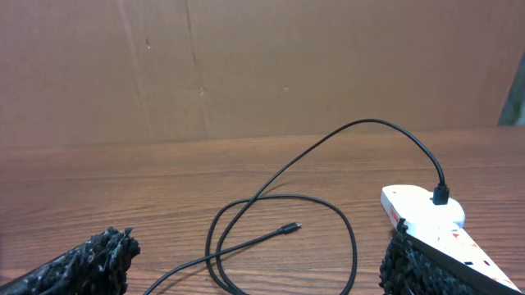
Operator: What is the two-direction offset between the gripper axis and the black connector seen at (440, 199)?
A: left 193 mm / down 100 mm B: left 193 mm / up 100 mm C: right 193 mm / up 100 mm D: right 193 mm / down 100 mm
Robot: D
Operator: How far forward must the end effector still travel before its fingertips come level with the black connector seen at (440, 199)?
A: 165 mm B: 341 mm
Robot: A
